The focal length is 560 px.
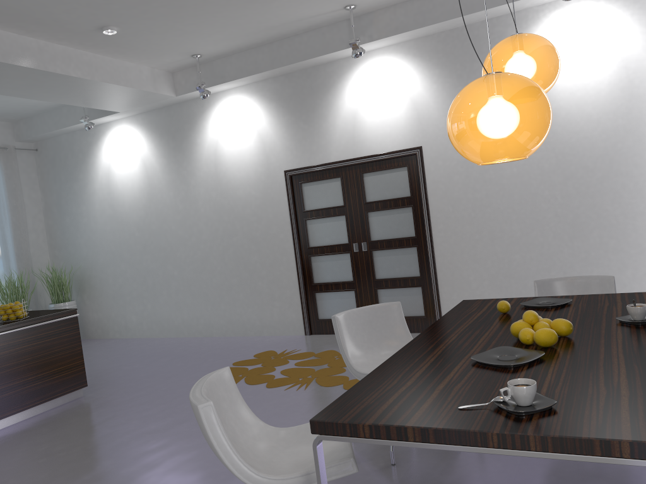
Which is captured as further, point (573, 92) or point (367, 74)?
point (367, 74)

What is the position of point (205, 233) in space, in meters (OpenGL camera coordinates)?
(-1.59, 0.11, -7.54)

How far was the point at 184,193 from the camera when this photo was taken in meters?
7.64

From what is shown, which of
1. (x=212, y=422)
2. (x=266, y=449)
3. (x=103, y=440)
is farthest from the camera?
(x=103, y=440)

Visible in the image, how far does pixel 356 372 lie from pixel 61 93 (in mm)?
5055

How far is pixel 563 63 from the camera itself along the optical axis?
536 cm

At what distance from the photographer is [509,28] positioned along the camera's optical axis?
5551 millimetres

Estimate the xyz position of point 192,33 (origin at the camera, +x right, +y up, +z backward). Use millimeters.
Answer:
(-1362, 2179, -5847)

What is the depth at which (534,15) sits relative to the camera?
544 cm

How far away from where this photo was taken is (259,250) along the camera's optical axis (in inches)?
282

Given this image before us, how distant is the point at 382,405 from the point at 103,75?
18.3ft

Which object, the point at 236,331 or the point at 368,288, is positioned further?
the point at 236,331

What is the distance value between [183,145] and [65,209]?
258 centimetres

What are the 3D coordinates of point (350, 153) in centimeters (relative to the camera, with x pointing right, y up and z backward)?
(32, 102, -646)

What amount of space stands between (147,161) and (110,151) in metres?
0.74

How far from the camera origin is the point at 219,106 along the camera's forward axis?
23.7ft

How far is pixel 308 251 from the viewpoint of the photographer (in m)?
6.86

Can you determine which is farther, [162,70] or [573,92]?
[162,70]

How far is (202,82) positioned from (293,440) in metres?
5.13

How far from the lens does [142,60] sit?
6516 mm

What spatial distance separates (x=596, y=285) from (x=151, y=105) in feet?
19.5

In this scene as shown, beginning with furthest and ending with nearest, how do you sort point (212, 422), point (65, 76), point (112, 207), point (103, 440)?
point (112, 207) > point (65, 76) > point (103, 440) > point (212, 422)

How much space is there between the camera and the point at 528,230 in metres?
5.65
